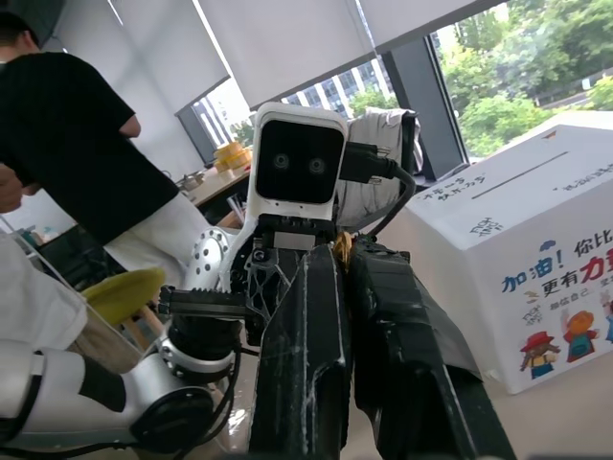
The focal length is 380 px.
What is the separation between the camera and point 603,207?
0.275 m

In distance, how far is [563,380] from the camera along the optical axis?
309 mm

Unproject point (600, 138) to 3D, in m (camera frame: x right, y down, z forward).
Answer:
(0.263, -0.078, 0.327)

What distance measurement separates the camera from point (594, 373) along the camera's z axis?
304mm

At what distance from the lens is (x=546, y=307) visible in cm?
29.7

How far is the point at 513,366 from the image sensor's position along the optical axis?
0.310 meters

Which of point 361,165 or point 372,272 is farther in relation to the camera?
point 361,165

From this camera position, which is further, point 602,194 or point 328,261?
point 602,194

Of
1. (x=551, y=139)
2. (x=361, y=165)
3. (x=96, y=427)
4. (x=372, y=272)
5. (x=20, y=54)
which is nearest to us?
(x=372, y=272)

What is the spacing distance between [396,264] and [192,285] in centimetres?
23.9

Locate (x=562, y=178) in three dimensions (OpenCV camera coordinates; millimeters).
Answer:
(210, -39, 300)

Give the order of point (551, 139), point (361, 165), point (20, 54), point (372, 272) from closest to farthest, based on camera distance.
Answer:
1. point (372, 272)
2. point (361, 165)
3. point (551, 139)
4. point (20, 54)

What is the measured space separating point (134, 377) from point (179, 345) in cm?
4.8

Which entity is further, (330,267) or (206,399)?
(206,399)

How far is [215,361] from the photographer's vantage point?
11.87 inches

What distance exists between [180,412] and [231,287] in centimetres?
14.7

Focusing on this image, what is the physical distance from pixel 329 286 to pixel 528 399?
329 mm

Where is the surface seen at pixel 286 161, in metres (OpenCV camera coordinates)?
(-0.007, -0.032, 0.180)

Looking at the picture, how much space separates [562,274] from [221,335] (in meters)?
0.269

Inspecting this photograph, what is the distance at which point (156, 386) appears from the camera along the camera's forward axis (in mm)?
292

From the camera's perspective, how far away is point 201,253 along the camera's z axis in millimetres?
290

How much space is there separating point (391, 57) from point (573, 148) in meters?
0.797

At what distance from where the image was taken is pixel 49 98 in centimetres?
103.6
